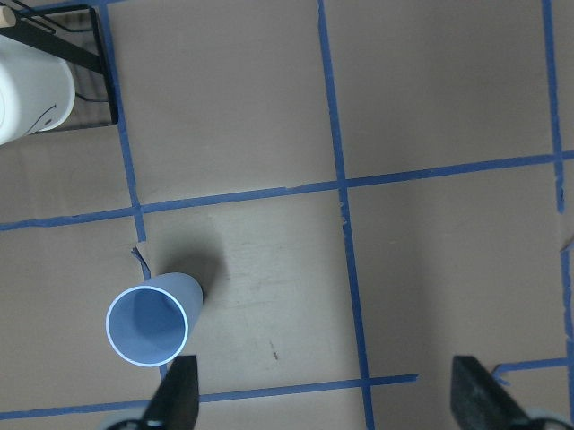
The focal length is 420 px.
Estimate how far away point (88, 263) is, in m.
0.496
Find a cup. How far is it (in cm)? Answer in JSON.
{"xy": [152, 318], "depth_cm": 46.9}
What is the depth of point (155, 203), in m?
0.484
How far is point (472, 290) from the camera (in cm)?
47.8
